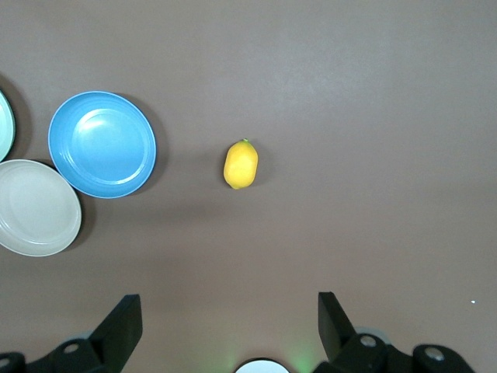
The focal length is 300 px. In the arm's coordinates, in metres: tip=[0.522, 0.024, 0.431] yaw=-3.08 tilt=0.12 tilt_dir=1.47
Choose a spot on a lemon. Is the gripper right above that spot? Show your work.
Lemon: pixel (241, 165)
Where the gripper would land: (245, 173)
Gap right in the picture ≈ -0.007 m
Gap up in the picture ≈ 0.014 m
Picture right, in the arm's axes = (cos(yaw), sin(yaw)) = (cos(-3.08), sin(-3.08)) = (-0.998, -0.062)
Picture up, in the arm's axes = (-sin(yaw), cos(yaw)) = (0.062, -0.998)
Move = gap right * picture right + gap up * picture up = -0.007 * (-0.998, -0.062) + 0.014 * (0.062, -0.998) = (0.008, -0.014) m
Goal = tip + move = (0.522, 0.024) + (0.008, -0.014) = (0.530, 0.010) m
Distance to move = sqrt(0.008^2 + (-0.014)^2) = 0.016 m
Lined up (within 0.02 m)? 0.016 < 0.02, so yes
